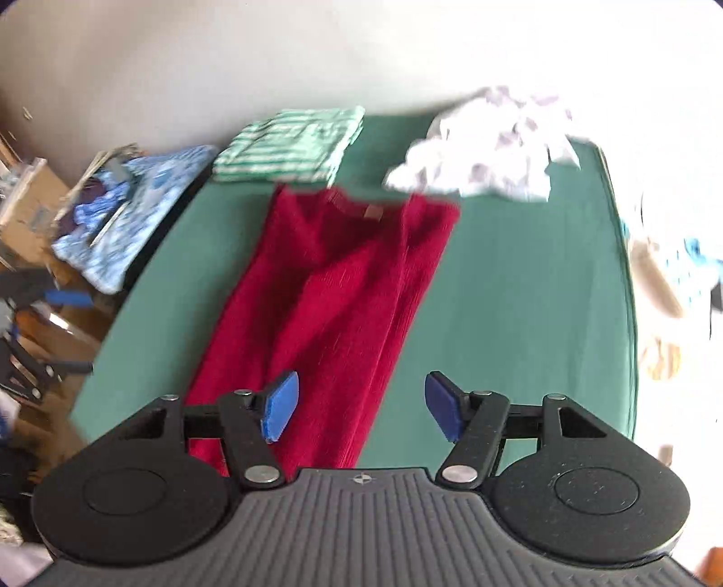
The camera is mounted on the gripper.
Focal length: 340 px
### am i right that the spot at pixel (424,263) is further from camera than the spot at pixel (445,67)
nope

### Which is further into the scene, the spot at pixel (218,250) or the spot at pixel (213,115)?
the spot at pixel (213,115)

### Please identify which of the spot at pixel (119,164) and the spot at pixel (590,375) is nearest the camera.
the spot at pixel (590,375)

